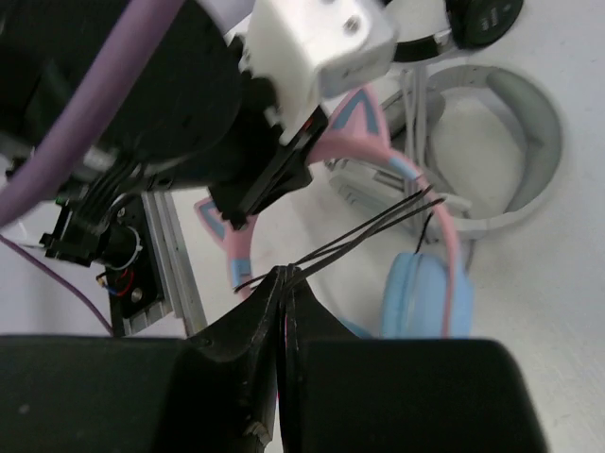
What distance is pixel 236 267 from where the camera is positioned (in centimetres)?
30.1

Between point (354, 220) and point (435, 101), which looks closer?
point (435, 101)

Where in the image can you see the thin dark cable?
(369,227)

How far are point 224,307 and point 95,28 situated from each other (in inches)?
15.45

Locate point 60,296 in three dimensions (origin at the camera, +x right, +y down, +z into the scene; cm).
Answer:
(-40.2, 10.7, 60.7)

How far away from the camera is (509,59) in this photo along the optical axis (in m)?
0.39

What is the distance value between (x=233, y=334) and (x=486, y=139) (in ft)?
1.25

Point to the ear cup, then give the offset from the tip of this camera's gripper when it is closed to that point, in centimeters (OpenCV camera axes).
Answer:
(425, 293), offset (8.3, 2.2, 8.1)

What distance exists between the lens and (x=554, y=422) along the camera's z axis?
288 millimetres

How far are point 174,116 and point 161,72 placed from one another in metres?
0.01

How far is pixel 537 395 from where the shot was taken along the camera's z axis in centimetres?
29.8

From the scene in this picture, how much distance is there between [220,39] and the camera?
0.12 m

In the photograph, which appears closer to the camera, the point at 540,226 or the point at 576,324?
the point at 576,324

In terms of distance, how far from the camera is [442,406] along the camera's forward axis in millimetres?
30

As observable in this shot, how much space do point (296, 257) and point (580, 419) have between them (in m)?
0.29

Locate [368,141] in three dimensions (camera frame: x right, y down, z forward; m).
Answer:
(0.046, -0.064, 0.261)

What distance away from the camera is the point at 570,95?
14.06 inches

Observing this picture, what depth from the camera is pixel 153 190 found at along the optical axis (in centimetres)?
18.8

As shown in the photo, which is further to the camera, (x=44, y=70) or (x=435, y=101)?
(x=435, y=101)
